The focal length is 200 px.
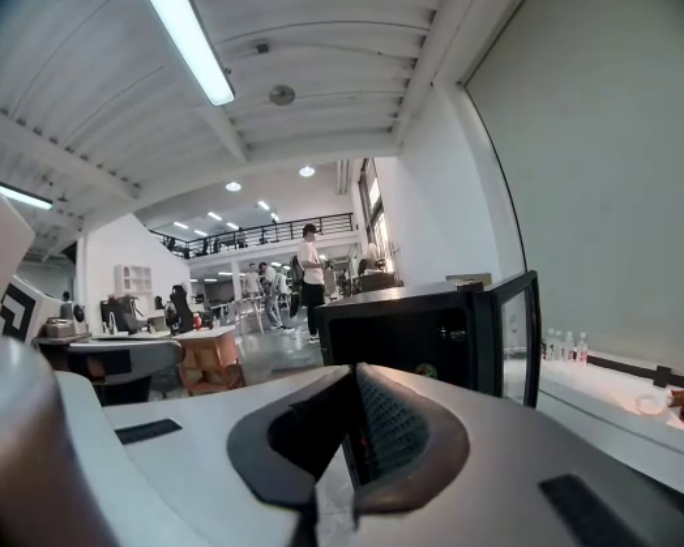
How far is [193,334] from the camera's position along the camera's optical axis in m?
2.043

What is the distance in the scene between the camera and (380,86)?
1.610 m

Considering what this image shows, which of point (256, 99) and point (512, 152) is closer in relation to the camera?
point (512, 152)

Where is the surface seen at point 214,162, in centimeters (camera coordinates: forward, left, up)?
(229.5, 178.4, 152.6)

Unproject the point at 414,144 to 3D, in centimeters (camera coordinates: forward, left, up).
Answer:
(203.8, -85.7, 155.4)

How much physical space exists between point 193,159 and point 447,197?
10.739 ft

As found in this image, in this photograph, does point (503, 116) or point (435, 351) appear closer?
point (435, 351)

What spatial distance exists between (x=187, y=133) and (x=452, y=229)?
3.157 m

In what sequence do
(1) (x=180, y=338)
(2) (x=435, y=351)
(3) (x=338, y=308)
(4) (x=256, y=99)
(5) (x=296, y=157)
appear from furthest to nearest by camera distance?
(5) (x=296, y=157)
(1) (x=180, y=338)
(4) (x=256, y=99)
(2) (x=435, y=351)
(3) (x=338, y=308)

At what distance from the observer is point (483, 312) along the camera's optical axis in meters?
0.313

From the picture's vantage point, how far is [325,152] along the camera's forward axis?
2339 millimetres

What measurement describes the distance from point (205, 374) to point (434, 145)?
3701 millimetres

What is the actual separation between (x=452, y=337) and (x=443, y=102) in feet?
6.512

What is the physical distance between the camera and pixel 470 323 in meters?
0.357

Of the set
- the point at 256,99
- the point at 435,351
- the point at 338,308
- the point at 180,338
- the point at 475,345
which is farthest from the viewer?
the point at 180,338

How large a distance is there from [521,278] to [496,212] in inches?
42.89

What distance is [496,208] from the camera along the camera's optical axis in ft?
3.781

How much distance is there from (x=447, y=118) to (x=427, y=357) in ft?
6.157

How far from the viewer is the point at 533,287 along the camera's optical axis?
18.28 inches

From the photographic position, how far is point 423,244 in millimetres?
2365

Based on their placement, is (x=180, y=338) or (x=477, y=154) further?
(x=180, y=338)

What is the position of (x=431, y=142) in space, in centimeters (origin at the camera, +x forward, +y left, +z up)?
(167.9, -89.5, 132.6)

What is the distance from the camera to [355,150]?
2.367 meters
